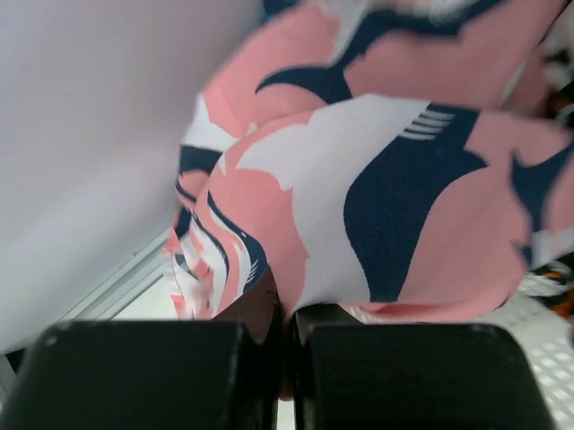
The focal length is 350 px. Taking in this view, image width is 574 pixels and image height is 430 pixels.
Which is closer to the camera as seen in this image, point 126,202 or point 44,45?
point 44,45

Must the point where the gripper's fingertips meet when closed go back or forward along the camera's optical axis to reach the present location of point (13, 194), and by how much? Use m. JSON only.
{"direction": "forward", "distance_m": 0.055}

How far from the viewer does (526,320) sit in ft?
0.877

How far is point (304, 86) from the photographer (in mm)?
137

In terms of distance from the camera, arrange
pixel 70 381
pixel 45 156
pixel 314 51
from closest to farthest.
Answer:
pixel 70 381, pixel 314 51, pixel 45 156

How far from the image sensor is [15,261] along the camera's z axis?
262mm

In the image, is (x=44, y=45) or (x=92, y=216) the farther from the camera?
(x=92, y=216)

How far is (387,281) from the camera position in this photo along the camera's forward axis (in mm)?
111

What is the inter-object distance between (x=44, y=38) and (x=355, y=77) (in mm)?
131

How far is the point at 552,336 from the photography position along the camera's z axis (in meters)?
0.261

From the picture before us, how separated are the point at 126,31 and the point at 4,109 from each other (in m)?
0.067

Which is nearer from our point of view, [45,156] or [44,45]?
[44,45]

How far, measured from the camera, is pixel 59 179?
219 mm

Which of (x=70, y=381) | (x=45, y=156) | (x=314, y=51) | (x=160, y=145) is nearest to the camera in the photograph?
(x=70, y=381)

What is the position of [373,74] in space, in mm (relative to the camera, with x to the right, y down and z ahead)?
(33, -53, 134)

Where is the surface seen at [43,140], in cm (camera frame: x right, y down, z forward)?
(-13.3, -3.9, 18.7)

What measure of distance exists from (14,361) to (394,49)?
0.497 m

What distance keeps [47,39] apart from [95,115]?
54 millimetres

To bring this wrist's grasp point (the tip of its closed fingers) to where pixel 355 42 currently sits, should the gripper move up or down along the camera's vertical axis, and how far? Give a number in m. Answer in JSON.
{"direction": "up", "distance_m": 0.084}

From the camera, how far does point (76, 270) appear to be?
33.5 centimetres

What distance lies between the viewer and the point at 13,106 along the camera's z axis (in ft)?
0.525

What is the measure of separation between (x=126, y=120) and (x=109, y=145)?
2.2cm

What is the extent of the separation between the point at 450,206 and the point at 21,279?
0.334 m

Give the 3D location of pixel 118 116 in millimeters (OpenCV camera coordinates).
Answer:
(-102, -58, 208)

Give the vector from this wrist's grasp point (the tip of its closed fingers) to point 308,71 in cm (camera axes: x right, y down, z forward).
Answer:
(1.0, -7.4, -1.2)

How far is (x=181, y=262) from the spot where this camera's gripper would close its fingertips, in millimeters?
191

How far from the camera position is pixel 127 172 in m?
0.261
